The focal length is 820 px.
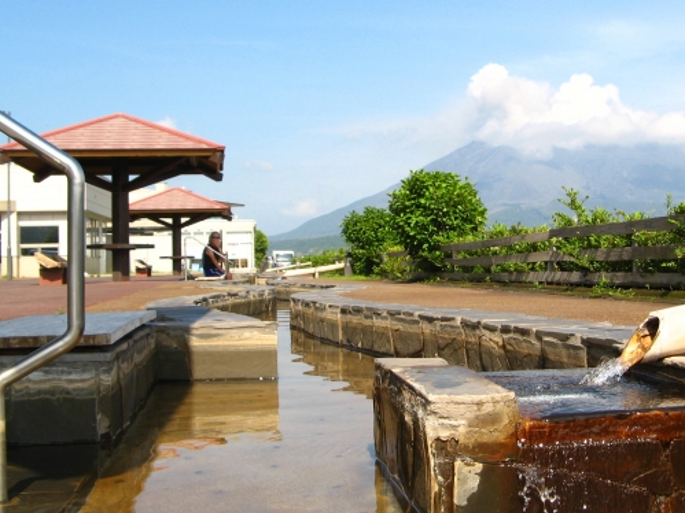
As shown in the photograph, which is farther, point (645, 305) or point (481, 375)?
point (645, 305)

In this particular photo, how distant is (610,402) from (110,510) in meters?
2.37

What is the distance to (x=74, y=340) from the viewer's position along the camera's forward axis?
9.74 feet

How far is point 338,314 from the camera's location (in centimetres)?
1088

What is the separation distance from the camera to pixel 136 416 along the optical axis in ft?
19.7

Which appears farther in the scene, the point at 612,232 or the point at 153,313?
the point at 612,232

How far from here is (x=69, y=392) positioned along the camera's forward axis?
5.08m

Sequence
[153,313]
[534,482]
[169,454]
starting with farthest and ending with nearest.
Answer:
[153,313] > [169,454] > [534,482]

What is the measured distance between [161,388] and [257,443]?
226cm

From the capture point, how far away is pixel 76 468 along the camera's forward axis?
4616mm

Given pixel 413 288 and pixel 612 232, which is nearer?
pixel 612 232

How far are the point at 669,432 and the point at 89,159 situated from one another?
53.6 feet

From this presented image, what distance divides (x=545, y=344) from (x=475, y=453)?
2.65 m

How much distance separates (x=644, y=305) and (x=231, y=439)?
5.97 meters

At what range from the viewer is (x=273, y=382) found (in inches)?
293

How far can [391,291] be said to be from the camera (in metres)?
15.5

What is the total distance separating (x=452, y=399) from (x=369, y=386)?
4.11 metres

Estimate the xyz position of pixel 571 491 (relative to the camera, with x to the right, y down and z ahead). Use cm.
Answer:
(95, 98, 337)

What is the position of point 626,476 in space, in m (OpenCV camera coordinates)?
(1.19, 0.93, 3.39)

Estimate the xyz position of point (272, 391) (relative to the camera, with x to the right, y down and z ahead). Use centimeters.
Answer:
(-59, 115, 702)

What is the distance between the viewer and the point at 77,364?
16.7 ft

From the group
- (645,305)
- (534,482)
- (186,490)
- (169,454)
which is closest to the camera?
(534,482)

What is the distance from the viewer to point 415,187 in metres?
20.9
